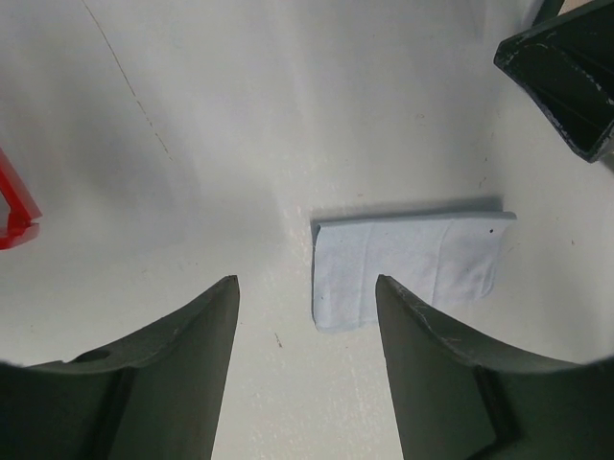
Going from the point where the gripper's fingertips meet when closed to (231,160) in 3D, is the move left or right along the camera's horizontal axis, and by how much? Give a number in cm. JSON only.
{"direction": "left", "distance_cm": 3.3}

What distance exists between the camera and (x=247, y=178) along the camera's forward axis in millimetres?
171

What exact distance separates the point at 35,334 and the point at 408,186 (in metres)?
0.189

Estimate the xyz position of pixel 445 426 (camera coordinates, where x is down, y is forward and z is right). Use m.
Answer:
(0.039, 0.075, 0.027)

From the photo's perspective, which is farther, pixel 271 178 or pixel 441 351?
pixel 271 178

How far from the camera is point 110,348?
0.080 meters

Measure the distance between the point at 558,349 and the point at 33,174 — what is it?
391 mm

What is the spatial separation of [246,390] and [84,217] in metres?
0.118

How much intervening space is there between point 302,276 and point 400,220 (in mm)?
64

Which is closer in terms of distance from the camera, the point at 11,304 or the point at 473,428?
the point at 473,428

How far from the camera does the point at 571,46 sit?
6.25 inches

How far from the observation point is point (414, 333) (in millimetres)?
96

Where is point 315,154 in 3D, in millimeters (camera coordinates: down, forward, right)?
(-38, 182, 2)

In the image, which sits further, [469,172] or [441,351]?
[469,172]

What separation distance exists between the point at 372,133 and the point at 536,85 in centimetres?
8.1

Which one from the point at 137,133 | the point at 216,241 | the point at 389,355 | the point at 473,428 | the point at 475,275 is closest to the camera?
the point at 473,428

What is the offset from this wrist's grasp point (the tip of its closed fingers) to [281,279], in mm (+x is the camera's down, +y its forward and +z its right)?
(6, 43, -13)

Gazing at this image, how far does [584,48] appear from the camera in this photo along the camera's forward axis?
0.155m

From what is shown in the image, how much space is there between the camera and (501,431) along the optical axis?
58 millimetres

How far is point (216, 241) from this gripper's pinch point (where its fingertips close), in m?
0.049

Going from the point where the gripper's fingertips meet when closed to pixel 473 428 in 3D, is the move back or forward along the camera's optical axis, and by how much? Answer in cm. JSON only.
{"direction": "back", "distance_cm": 8.6}

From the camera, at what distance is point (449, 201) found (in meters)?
0.227

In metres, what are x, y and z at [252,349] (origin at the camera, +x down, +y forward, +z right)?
(0.061, 0.195, -0.030)

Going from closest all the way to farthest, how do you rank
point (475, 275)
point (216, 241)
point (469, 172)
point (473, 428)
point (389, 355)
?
point (473, 428) → point (389, 355) → point (216, 241) → point (469, 172) → point (475, 275)

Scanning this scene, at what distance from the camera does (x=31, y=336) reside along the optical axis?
0.149m

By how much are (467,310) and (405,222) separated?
0.310 feet

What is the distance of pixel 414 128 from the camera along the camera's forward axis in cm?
20.3
